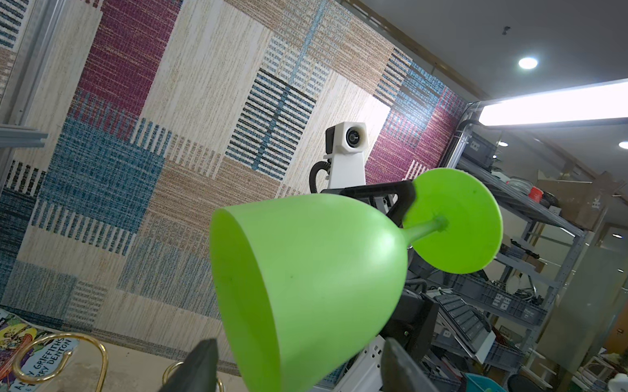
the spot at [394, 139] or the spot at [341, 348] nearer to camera The spot at [341, 348] is nearer.
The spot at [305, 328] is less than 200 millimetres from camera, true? Yes
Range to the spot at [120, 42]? It's about 571 millimetres away.
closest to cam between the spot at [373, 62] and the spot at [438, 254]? The spot at [438, 254] is nearer.
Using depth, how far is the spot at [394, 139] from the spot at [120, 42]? 707 millimetres
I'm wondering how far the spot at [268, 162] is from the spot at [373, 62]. Just about 372 millimetres.
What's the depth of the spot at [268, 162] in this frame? I'd estimate 703 millimetres.
